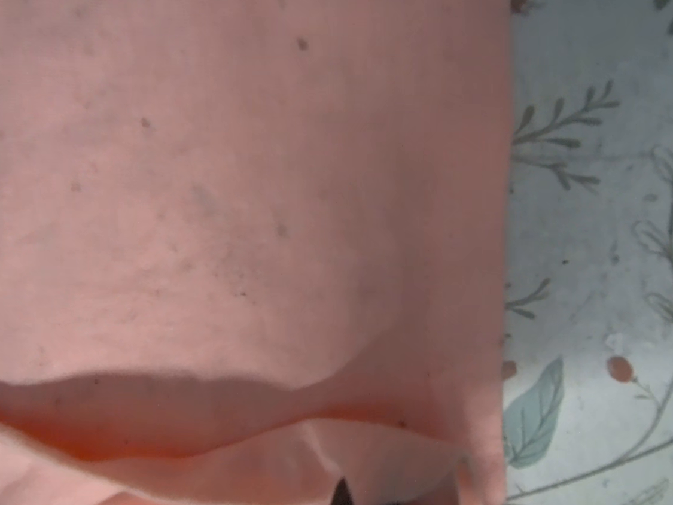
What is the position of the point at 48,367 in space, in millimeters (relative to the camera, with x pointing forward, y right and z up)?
(115, -78, -30)

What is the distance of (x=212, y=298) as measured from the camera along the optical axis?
107 millimetres

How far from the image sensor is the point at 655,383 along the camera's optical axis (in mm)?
100

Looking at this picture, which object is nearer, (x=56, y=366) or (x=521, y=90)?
(x=521, y=90)

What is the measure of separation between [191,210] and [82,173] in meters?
0.03

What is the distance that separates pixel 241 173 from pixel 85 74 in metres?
0.04

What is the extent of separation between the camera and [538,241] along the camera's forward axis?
0.322 feet

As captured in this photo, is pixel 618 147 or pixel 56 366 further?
pixel 56 366

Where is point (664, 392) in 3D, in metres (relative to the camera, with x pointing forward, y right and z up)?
(0.100, 0.088, -0.035)

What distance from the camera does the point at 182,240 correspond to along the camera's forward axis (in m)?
0.10

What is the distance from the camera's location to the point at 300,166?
99 mm

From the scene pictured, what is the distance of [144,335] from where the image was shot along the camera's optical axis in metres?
0.11

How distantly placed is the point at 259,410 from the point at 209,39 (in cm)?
8.9

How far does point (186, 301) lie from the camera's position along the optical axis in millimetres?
108

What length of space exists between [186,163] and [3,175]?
4.7 centimetres

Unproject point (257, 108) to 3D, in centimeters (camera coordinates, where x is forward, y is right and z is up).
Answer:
(9.7, -1.8, 3.1)

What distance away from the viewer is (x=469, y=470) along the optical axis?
112 millimetres

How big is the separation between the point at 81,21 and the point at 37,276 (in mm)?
60

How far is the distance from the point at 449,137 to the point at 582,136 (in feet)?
0.10

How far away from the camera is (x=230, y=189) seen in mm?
101
